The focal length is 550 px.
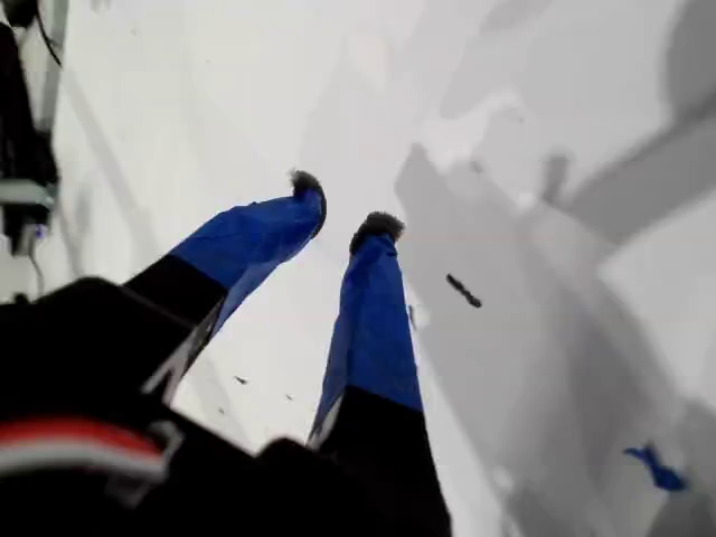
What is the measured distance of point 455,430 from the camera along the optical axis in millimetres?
172

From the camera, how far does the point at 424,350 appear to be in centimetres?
17.5

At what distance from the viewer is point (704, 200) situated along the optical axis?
0.118 m

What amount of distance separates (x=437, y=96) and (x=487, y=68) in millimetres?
16

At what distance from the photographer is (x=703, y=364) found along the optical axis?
124 mm

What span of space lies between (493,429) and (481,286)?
4.3 centimetres

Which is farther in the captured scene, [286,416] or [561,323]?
[286,416]

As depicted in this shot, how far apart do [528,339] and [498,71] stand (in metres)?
0.072

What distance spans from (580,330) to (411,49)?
91 millimetres

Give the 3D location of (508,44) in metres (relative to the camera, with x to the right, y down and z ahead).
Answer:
(0.039, -0.057, 0.140)

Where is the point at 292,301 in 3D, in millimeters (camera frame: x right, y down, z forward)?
(-24, 13, 213)

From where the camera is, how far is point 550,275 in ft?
0.471

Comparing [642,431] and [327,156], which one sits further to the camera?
[327,156]

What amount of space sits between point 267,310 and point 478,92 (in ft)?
0.395

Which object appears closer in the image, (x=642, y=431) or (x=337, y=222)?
(x=642, y=431)

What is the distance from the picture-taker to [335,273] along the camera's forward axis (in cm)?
19.6

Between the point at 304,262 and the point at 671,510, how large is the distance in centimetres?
13.4

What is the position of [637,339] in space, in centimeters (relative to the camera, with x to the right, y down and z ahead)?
(6.8, 1.7, 13.3)

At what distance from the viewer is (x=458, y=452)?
173mm

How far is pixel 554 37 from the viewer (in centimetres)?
13.2

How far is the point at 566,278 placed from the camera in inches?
5.56
